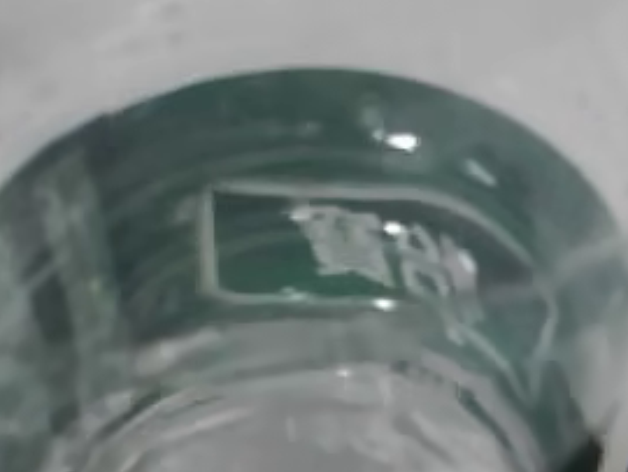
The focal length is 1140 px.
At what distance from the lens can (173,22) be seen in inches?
11.62

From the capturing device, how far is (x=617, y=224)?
0.751ft

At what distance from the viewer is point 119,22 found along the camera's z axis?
0.295 metres

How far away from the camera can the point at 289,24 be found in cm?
29.4

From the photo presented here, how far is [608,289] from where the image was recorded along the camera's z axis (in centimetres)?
21.1

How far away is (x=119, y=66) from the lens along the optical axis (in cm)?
27.8
